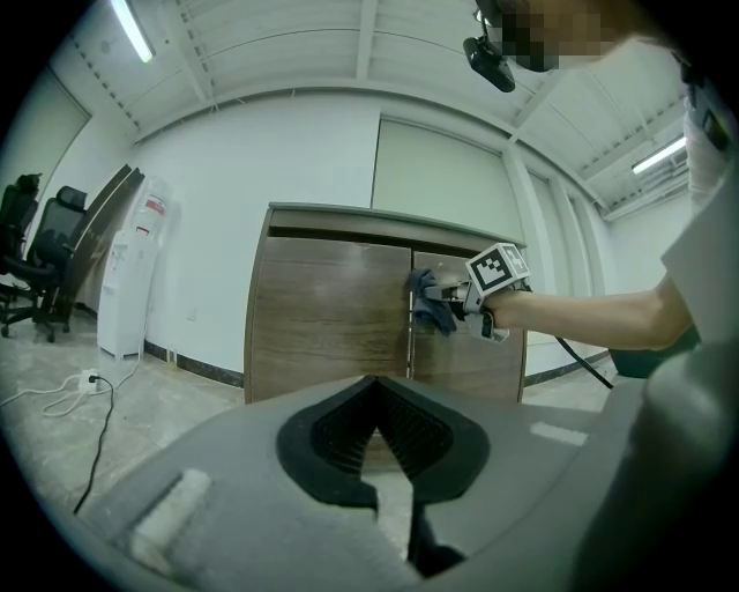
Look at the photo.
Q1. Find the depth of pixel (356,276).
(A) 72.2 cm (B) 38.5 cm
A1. B

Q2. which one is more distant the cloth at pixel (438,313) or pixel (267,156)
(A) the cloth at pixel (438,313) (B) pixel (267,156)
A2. B

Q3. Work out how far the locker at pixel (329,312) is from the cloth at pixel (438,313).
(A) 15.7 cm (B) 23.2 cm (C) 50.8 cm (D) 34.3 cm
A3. B

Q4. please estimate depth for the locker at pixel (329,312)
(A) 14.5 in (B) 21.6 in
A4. A

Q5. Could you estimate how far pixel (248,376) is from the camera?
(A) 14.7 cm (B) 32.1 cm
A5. B

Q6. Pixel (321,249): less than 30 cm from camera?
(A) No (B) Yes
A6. A

